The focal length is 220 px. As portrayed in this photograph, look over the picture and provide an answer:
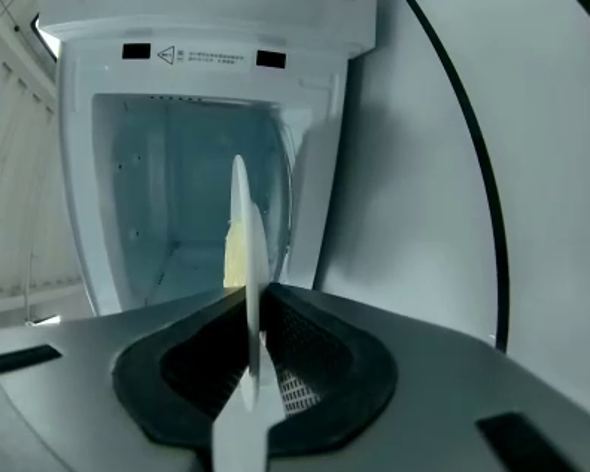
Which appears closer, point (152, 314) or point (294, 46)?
point (152, 314)

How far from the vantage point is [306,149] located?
6.83 inches

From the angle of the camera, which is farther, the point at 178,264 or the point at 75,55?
the point at 178,264

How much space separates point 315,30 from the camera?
102mm

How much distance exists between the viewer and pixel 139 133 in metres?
0.247

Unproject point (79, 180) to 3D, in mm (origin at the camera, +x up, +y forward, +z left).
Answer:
(34, 129, 170)

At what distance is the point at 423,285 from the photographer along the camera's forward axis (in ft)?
0.444

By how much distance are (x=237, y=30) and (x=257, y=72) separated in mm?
34

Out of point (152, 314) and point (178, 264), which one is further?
point (178, 264)

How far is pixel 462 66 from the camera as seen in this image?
8.3 cm

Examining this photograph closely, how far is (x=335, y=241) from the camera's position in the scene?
238mm

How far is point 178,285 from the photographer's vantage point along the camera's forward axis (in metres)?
0.346

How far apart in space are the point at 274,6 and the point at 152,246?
37.1 cm

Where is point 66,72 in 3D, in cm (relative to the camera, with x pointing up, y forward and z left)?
(10.9, 8.5, 16.6)

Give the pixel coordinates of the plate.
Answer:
(245, 230)

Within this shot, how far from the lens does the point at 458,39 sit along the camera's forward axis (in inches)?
3.10

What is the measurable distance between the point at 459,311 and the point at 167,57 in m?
0.239

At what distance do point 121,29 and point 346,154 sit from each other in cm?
20.9
